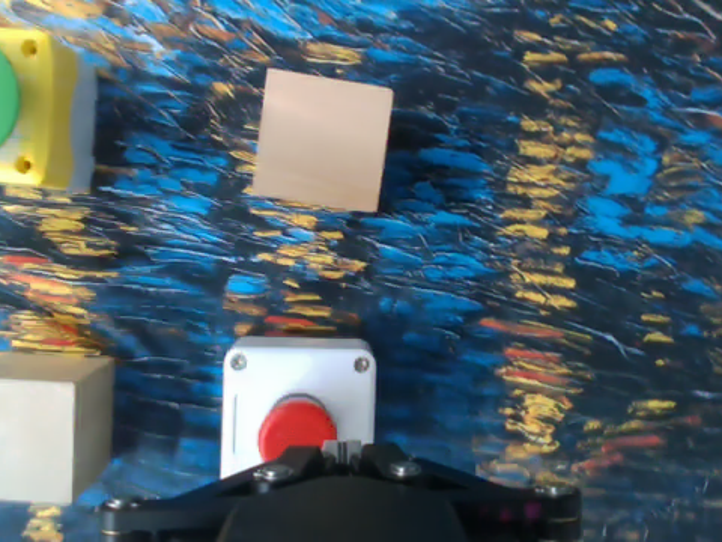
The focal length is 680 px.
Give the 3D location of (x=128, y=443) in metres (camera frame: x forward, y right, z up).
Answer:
(0.380, -0.130, -0.096)

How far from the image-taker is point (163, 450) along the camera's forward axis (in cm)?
38.2

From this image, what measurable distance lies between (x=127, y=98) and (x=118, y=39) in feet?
0.103

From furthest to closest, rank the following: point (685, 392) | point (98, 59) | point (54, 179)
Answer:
1. point (685, 392)
2. point (98, 59)
3. point (54, 179)

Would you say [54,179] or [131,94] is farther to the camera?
[131,94]

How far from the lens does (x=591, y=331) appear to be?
0.391m

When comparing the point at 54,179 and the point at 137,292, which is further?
the point at 137,292

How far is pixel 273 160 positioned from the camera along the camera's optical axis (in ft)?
1.048

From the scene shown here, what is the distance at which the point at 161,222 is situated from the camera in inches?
14.71

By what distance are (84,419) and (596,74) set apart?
0.327m

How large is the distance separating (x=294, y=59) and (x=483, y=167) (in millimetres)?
121

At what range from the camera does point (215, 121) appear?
14.64 inches

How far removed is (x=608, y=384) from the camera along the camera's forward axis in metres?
0.394

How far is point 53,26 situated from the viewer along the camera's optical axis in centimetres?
36.4

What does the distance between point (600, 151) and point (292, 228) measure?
0.178 metres

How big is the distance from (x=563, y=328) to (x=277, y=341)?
0.167 meters

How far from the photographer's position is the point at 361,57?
374 mm

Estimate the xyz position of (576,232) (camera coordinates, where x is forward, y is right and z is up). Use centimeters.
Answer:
(38.7, 12.2, 2.2)

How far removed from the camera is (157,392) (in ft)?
1.245

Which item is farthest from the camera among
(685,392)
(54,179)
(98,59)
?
(685,392)

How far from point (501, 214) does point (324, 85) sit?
0.130m

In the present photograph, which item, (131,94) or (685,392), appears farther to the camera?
(685,392)

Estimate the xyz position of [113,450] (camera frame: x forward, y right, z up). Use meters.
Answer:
(0.380, -0.138, -0.100)
